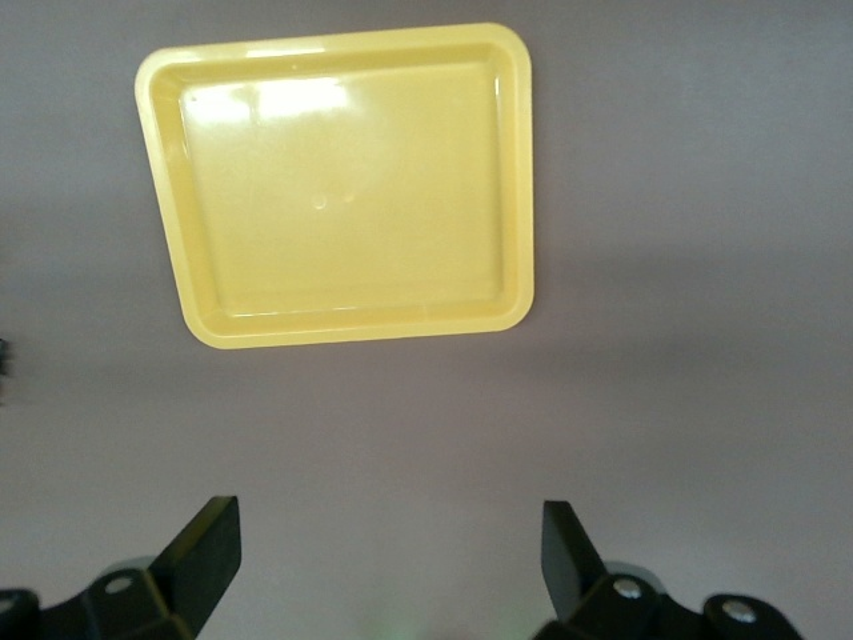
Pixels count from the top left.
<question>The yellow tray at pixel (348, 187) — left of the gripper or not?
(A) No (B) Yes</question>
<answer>(B) Yes</answer>
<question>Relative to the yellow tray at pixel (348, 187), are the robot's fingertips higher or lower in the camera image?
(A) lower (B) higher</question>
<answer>(A) lower</answer>
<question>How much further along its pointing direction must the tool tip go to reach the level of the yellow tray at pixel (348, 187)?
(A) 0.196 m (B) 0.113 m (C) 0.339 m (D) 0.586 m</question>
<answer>(C) 0.339 m</answer>
